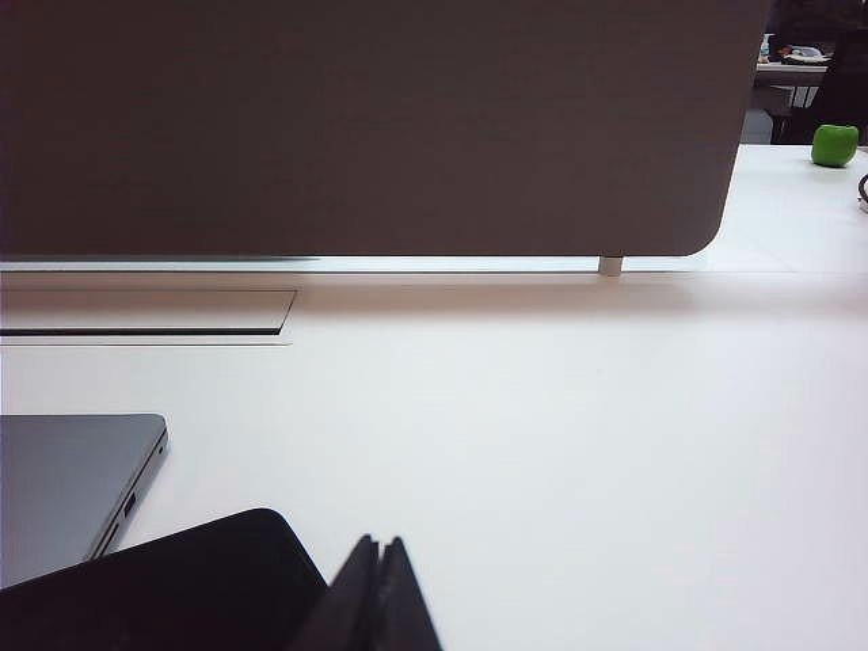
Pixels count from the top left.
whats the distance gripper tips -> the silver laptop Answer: Around 29.8 centimeters
